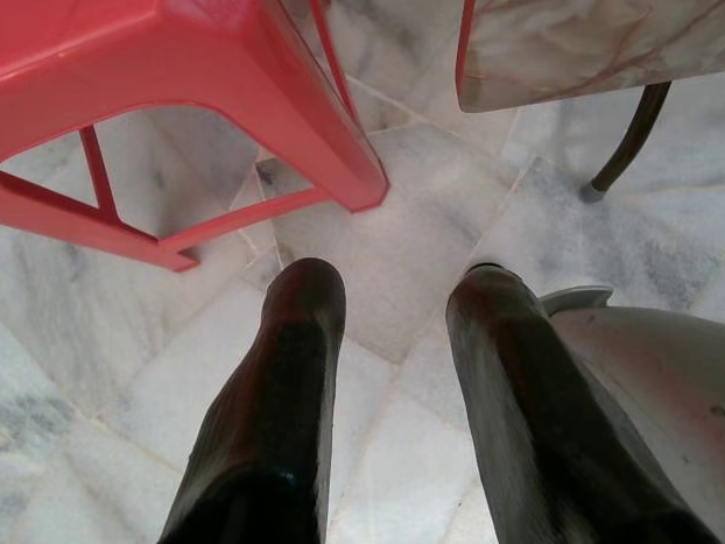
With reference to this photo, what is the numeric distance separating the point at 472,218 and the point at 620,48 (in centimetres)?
34.0

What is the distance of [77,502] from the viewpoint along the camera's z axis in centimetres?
70.9

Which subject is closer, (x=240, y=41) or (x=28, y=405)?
(x=240, y=41)

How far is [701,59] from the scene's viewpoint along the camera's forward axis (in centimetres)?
33.8

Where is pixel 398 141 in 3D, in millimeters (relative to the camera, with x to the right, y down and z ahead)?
(48, -179, 647)

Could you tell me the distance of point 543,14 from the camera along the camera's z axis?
251 mm

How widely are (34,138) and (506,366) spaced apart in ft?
0.971

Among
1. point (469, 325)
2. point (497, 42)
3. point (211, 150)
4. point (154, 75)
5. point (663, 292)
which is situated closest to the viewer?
point (469, 325)

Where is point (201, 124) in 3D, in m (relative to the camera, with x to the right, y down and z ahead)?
(-0.235, -0.215, 0.679)

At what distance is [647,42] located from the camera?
300mm

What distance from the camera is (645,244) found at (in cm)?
61.0

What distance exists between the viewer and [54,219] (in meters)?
0.395

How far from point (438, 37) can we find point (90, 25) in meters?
0.525

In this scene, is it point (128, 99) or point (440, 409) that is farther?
point (440, 409)

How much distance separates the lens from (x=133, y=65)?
0.745ft

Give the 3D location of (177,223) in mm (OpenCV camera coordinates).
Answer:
(-270, -71, 684)

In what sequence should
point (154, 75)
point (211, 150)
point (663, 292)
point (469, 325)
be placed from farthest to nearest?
point (211, 150)
point (663, 292)
point (154, 75)
point (469, 325)

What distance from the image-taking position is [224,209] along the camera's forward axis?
675 millimetres

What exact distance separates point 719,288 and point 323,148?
54.2 cm

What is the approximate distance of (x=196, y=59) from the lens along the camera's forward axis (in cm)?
23.8

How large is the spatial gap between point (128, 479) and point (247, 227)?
41.6cm

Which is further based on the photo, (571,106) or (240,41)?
(571,106)

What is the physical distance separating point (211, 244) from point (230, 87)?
1.427 feet
